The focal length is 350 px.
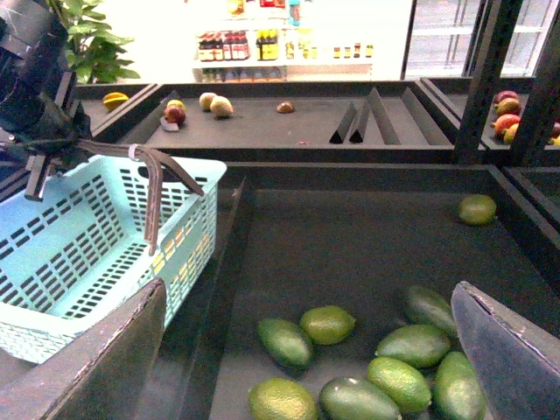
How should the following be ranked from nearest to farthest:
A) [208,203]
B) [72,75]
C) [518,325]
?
[518,325]
[72,75]
[208,203]

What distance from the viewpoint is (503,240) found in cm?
73.9

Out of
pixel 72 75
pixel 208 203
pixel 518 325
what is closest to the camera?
pixel 518 325

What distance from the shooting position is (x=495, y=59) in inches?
29.62

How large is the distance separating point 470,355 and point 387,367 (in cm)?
39.9

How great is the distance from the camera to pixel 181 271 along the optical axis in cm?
53.9

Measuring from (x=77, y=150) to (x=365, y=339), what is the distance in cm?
48.9

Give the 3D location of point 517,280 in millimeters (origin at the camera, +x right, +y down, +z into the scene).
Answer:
(441, 123, 642)

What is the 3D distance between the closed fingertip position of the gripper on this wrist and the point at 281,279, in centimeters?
57.2

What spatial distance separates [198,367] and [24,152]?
327 mm

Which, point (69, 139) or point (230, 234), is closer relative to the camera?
point (69, 139)

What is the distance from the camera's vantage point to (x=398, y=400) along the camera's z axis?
420 mm

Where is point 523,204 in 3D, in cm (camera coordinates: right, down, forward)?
(51.6, -2.1, 73.2)

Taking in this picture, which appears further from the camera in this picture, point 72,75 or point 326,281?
point 326,281

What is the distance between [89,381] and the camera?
0.066 m

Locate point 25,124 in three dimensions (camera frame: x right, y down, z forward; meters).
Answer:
(-0.251, -0.088, 0.340)

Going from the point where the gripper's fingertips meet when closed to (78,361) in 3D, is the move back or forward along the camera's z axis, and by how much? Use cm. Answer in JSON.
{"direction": "back", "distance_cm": 3.3}

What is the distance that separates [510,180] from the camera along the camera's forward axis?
2.688 ft

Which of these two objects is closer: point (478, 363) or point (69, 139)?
point (478, 363)

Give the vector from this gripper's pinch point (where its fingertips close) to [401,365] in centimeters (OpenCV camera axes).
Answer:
(14.9, 17.4, 34.9)

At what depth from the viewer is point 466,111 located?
0.832m

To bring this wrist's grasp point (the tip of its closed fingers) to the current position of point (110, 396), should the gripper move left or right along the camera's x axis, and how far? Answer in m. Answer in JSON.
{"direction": "left", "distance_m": 0.044}

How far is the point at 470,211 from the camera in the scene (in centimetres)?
77.0

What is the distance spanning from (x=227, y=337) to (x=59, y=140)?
36.2 centimetres

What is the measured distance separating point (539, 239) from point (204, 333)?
2.107 feet

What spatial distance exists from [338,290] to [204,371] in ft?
0.915

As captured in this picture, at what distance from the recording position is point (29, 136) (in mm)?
354
